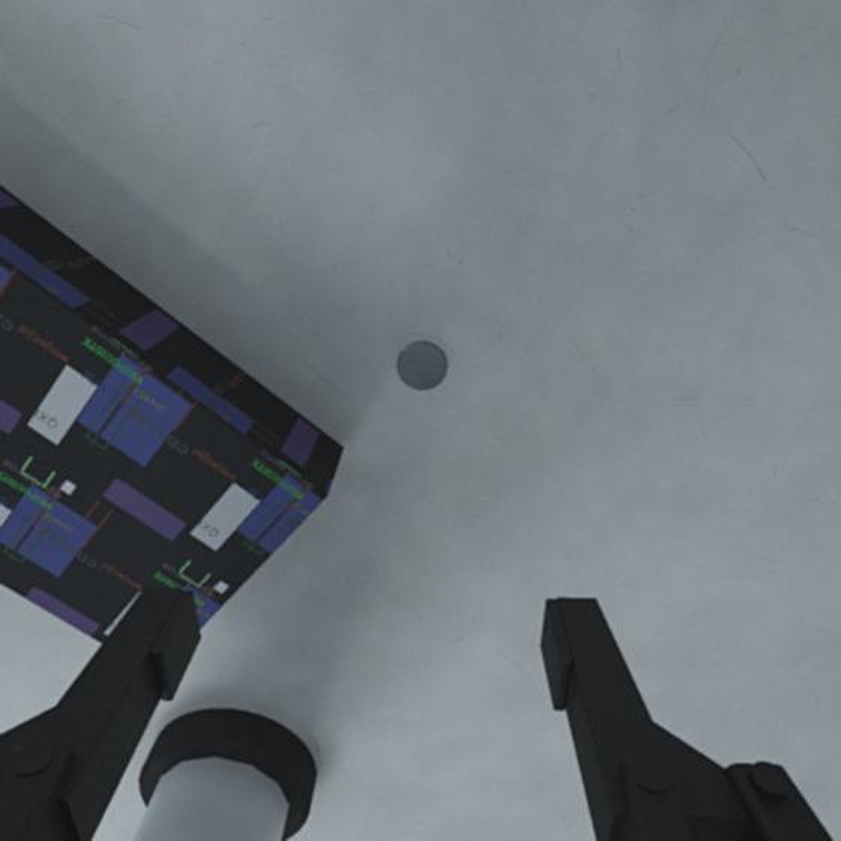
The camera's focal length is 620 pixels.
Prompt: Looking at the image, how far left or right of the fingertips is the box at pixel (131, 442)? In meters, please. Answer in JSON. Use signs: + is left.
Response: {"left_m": 0.091}

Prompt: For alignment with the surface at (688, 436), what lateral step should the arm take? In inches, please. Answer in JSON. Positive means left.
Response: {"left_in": -4.4}

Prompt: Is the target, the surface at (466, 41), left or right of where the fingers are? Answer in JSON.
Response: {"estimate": "right"}

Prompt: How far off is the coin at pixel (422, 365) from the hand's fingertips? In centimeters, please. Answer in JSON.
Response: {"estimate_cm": 13.1}

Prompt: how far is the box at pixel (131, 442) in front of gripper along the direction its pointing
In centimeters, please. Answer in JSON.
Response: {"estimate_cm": 9.6}

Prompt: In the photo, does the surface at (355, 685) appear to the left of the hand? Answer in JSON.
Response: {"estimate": true}

